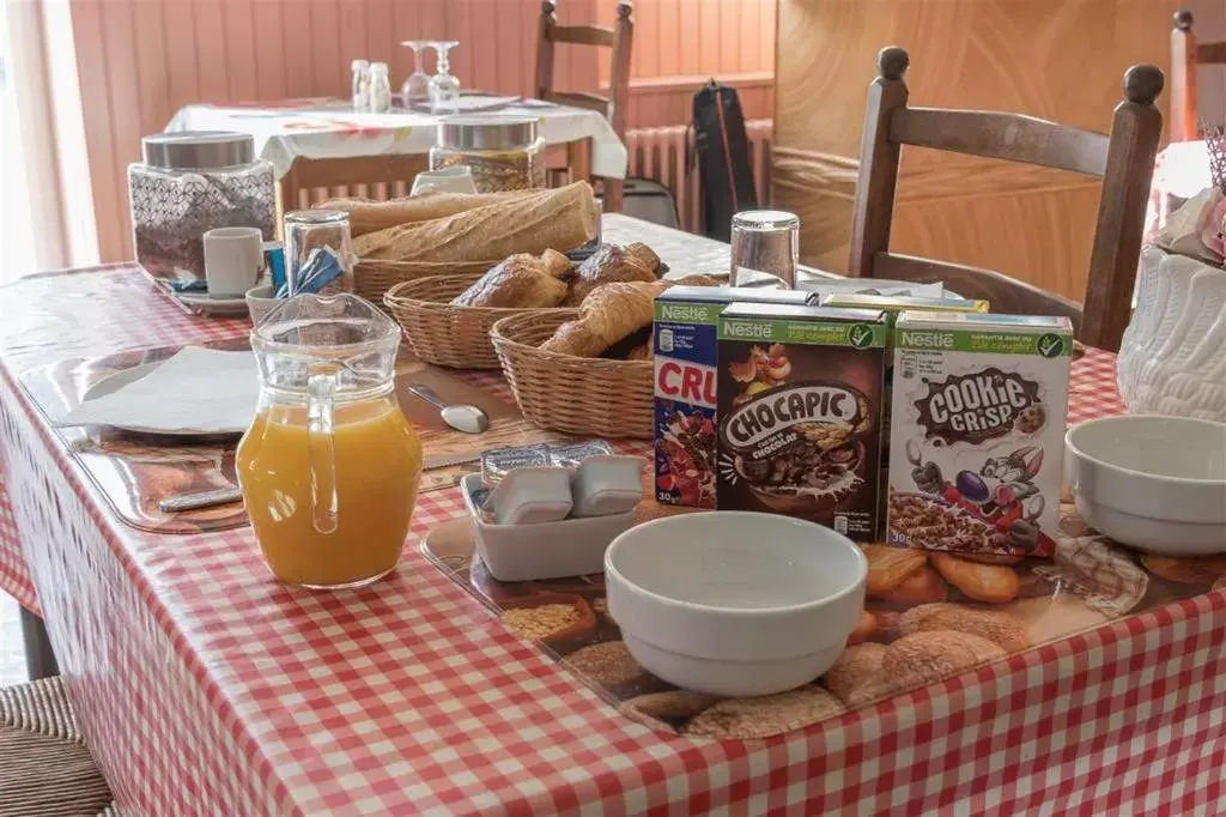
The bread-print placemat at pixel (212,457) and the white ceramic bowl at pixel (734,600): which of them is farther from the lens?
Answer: For the bread-print placemat at pixel (212,457) versus the white ceramic bowl at pixel (734,600), the deeper object is the bread-print placemat.
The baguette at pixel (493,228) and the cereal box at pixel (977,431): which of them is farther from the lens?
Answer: For the baguette at pixel (493,228) versus the cereal box at pixel (977,431), the deeper object is the baguette.
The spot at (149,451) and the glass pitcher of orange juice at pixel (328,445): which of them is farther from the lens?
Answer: For the spot at (149,451) versus the glass pitcher of orange juice at pixel (328,445), the deeper object is the spot at (149,451).
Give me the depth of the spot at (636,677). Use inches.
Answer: From the lens, the spot at (636,677) is about 45.9 inches away.
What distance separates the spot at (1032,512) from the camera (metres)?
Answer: The spot at (1032,512) lies at roughly 1.288 metres from the camera.
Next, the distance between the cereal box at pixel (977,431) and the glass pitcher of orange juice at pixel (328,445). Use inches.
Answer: As the crow flies, the cereal box at pixel (977,431) to the glass pitcher of orange juice at pixel (328,445) is 15.3 inches.
